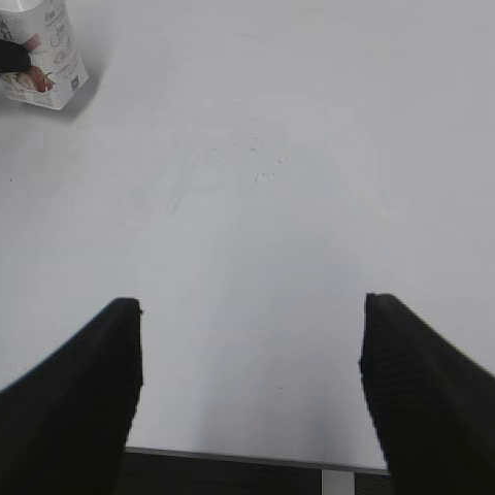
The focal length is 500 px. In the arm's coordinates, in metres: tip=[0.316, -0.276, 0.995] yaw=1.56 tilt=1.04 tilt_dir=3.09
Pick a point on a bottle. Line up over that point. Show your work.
Bottle: at (37, 51)
Where the gripper would land: (223, 490)
Error right in the picture ≈ -0.156 m
Error up in the picture ≈ 0.305 m
Picture right, in the arm's axes = (cos(yaw), sin(yaw)) = (cos(1.56), sin(1.56)) = (0.011, 1.000)
Picture up, in the arm's axes = (-sin(yaw), cos(yaw)) = (-1.000, 0.011)
Move = error right * picture right + error up * picture up = -0.156 * (0.011, 1.000) + 0.305 * (-1.000, 0.011) = (-0.307, -0.153) m
Goal = tip + move = (0.316, -0.276) + (-0.307, -0.153) = (0.009, -0.429) m
Length of the move = sqrt((-0.307)^2 + (-0.153)^2) = 0.343 m
Lined up before the move (within 0.02 m)? 0.343 >= 0.02, so no
